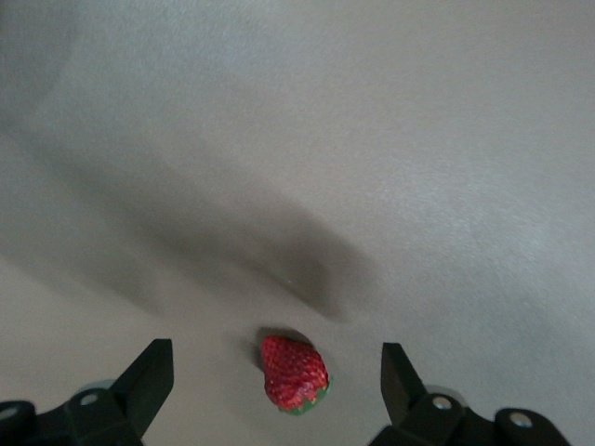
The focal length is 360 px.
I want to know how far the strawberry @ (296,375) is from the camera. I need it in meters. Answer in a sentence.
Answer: The range from the camera to the strawberry @ (296,375) is 0.176 m.
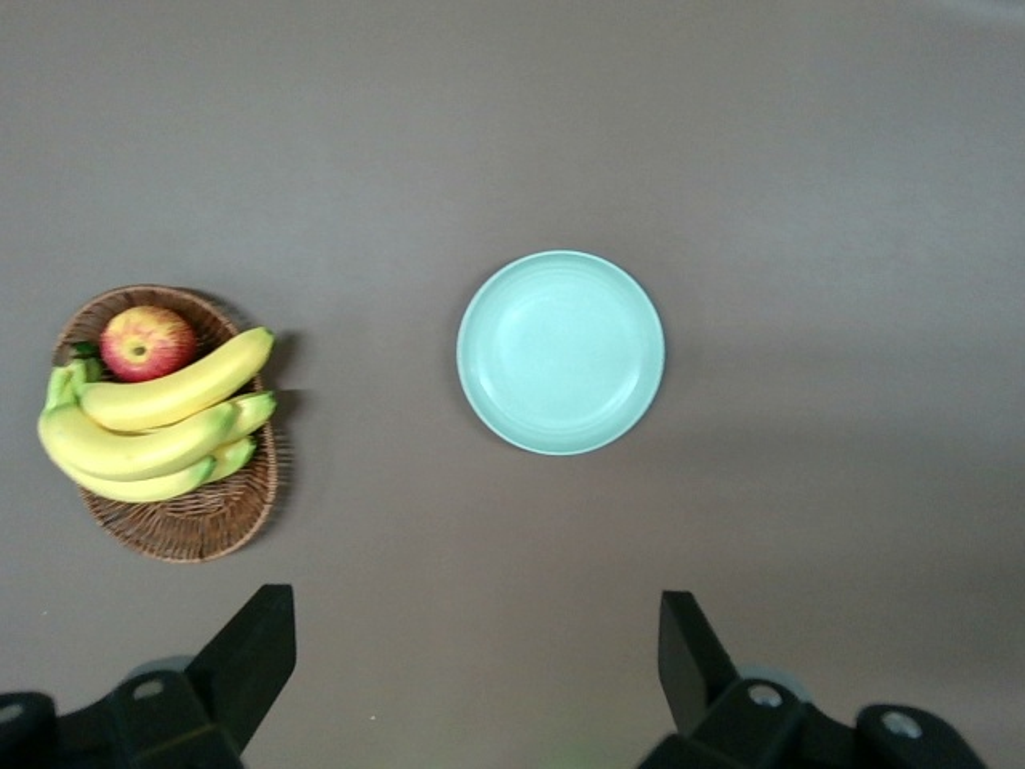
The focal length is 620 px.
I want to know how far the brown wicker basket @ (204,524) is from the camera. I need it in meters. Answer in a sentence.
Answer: The range from the camera to the brown wicker basket @ (204,524) is 0.643 m.
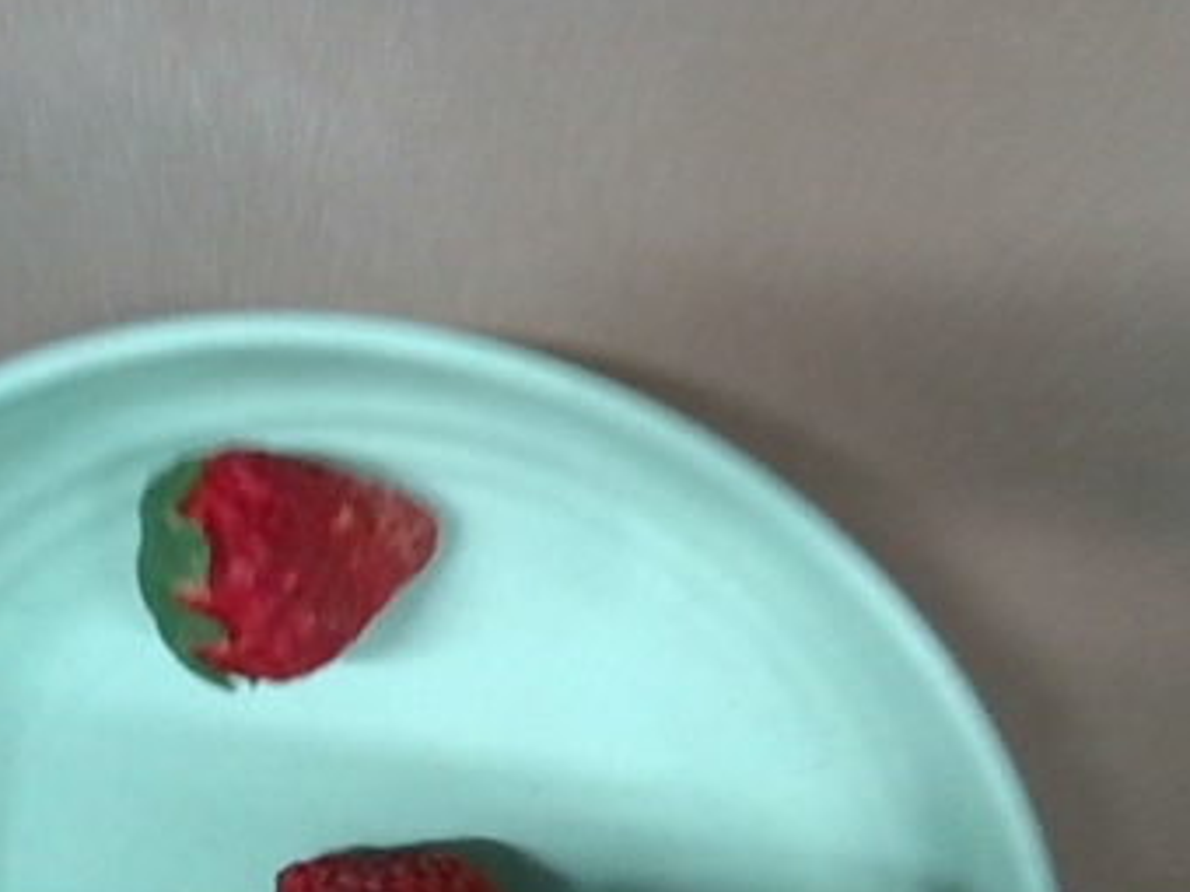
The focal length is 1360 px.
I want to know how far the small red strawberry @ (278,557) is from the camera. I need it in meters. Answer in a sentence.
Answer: The range from the camera to the small red strawberry @ (278,557) is 0.166 m.
